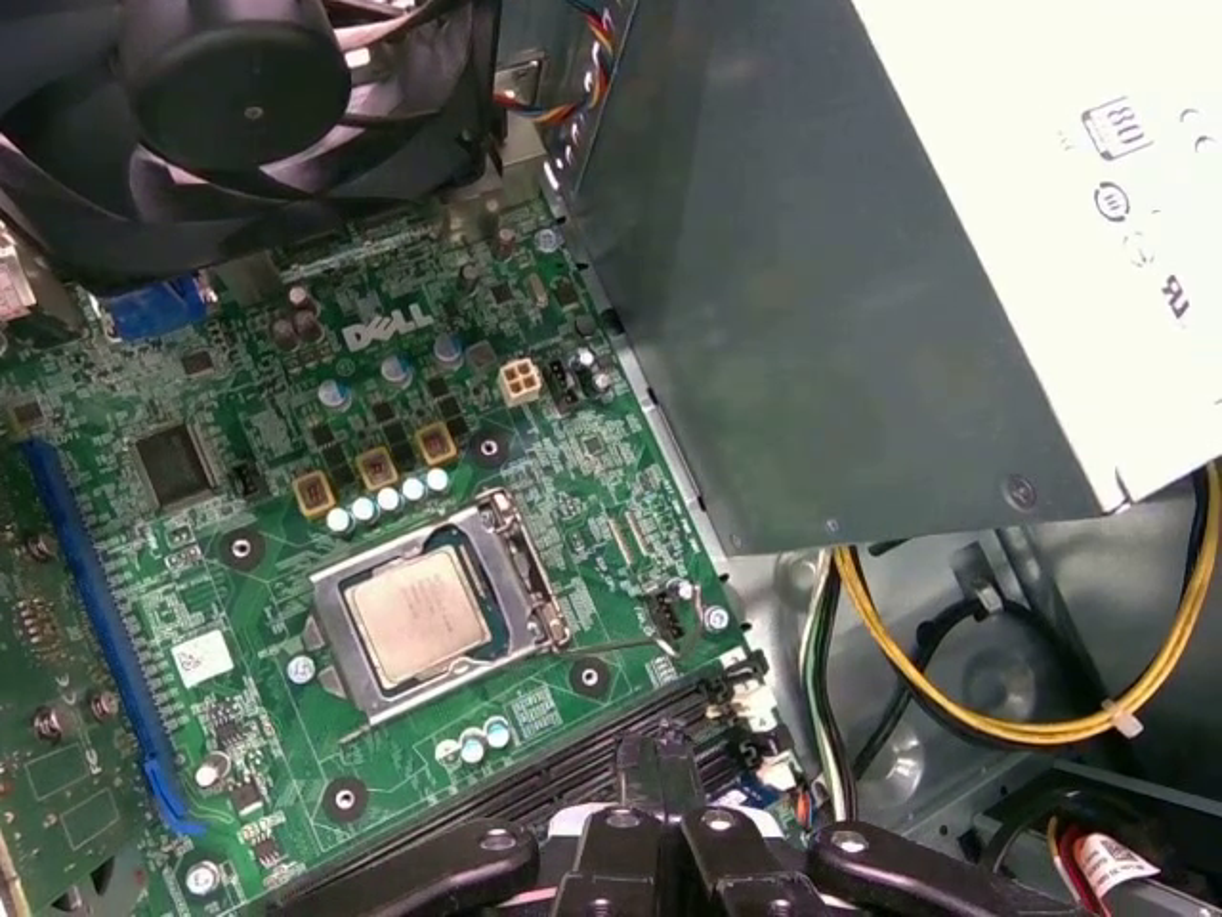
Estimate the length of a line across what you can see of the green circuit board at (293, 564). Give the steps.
Real size ≈ 15.4 cm
Endpoints: (187, 330), (410, 822)
Size in the image = sqrt((410 - 187)^2 + (822 - 330)^2) = 540 px
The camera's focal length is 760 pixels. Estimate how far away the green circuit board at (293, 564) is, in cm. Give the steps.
Depth = focal length * real size / size in the image = 760 * 15.4 / 540 = 21.7 cm
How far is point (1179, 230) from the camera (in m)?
0.116
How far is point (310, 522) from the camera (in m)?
0.217
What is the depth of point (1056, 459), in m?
0.109
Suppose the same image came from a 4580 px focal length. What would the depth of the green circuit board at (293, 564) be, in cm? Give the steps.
Depth = focal length * real size / size in the image = 4580 * 15.4 / 540 = 130.6 cm
